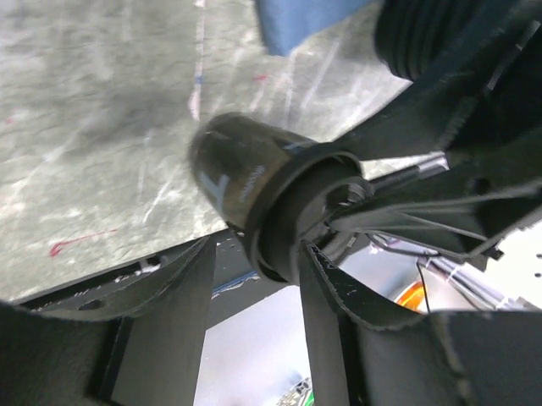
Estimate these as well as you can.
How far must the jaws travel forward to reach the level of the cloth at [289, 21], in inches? 5.3
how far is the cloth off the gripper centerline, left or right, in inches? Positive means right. 0.6
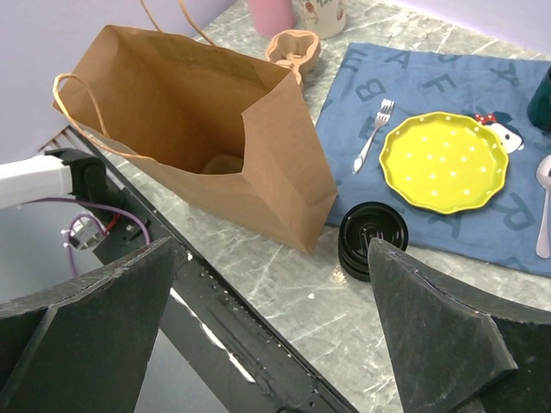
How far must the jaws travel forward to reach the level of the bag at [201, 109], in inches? 13.9
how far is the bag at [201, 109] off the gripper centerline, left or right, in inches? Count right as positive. -4.7
